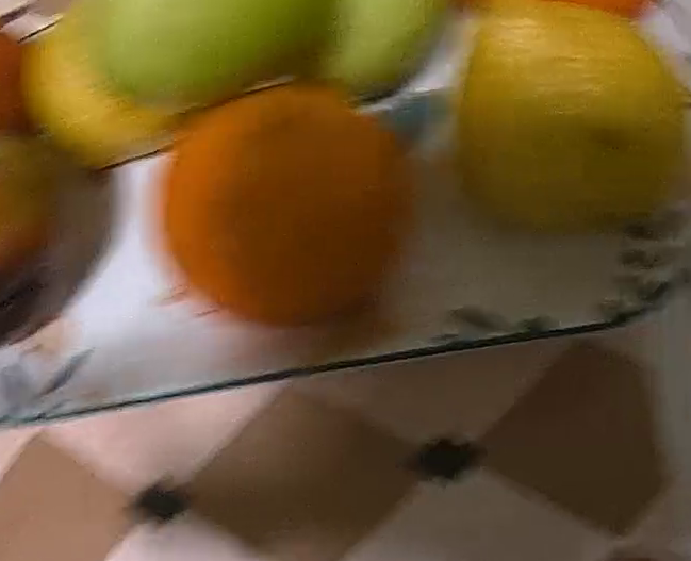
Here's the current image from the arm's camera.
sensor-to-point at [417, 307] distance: 169 mm
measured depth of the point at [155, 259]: 195 mm
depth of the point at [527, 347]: 177 mm
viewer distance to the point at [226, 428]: 179 mm
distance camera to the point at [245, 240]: 143 mm
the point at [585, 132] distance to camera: 133 mm
